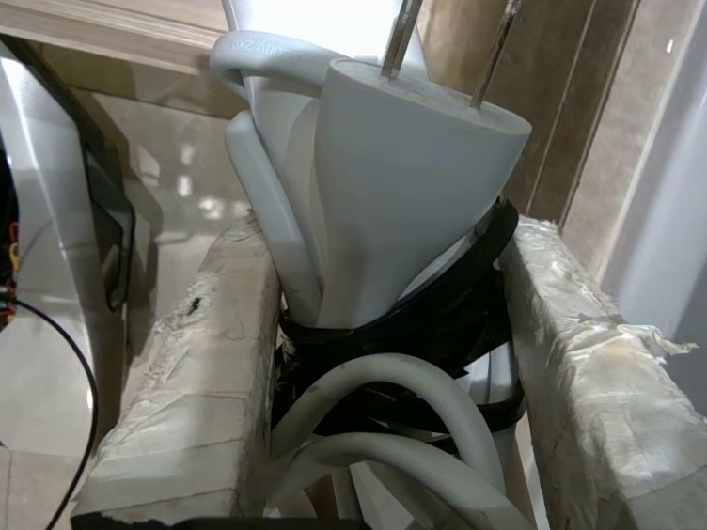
So which is further, the surface at [130, 27] or the surface at [113, 145]?
the surface at [113, 145]
So which is further, the surface at [97, 357] or the surface at [200, 170]?
the surface at [200, 170]
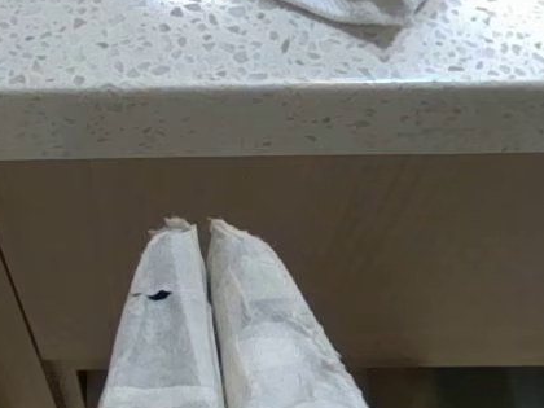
So which is further, the surface at [340, 1] or the surface at [374, 224]?
the surface at [374, 224]
So which is further, the surface at [96, 236] or the surface at [496, 44]?
the surface at [96, 236]
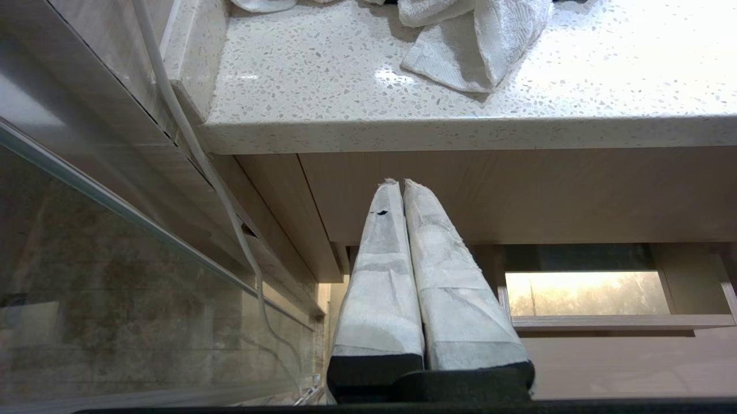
So which is further, the surface at [624, 357] or the surface at [234, 46]?
the surface at [624, 357]
So which is further, the surface at [329, 176] or the surface at [522, 259]?
the surface at [522, 259]
